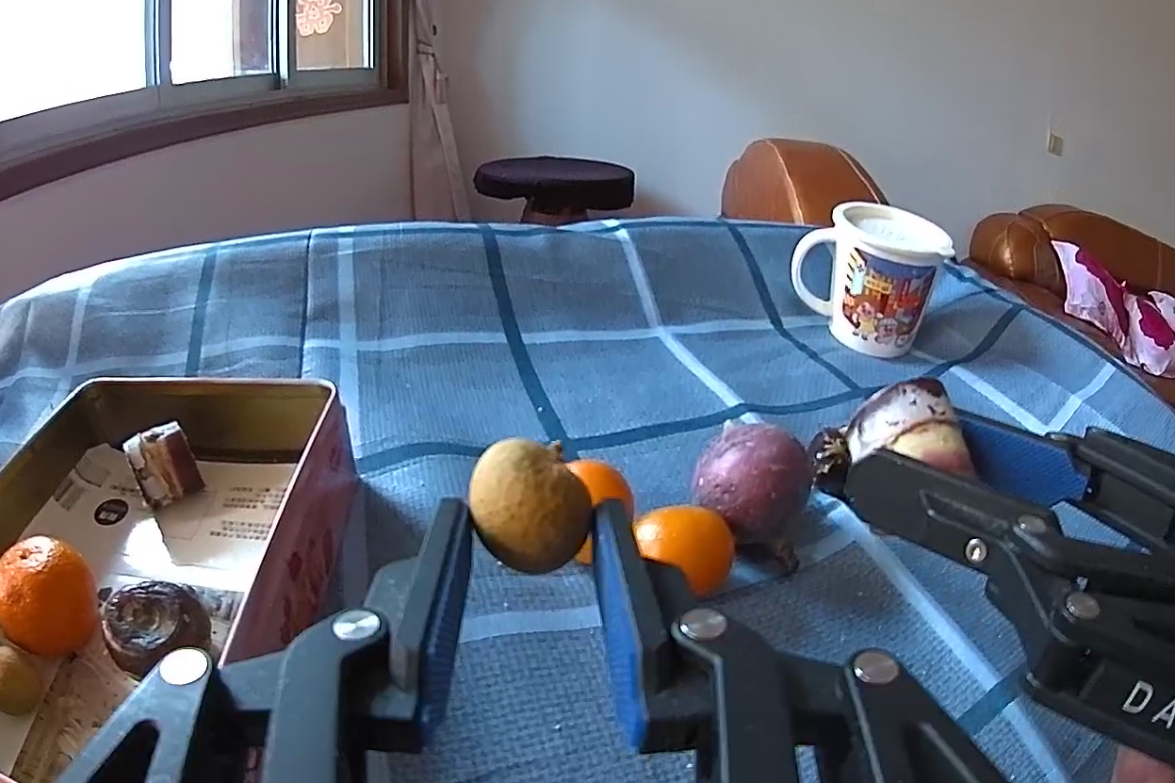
The round brownish fruit @ (530, 505) has a width of 0.9in.
From the lens, the desk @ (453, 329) is about 14.1in away.
Of the open tin box and the purple passion fruit @ (752, 494), the camera is closer to the open tin box.
The round brownish fruit @ (530, 505) and the purple passion fruit @ (752, 494) are 4.7in apart.
The estimated distance from the desk to the open tin box @ (284, 555) is 8.5in.
